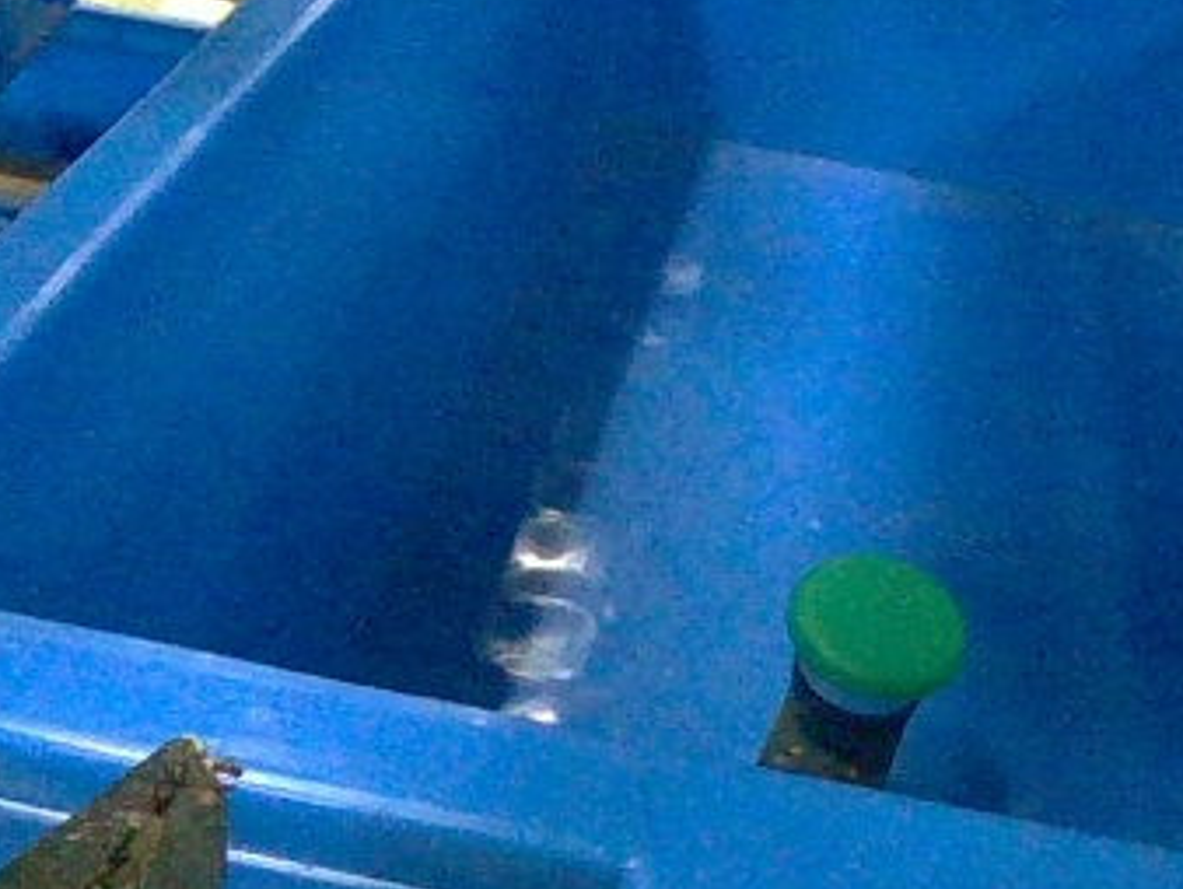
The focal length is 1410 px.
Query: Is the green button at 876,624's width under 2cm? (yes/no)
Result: no
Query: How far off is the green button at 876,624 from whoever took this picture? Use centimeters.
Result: around 29.6cm
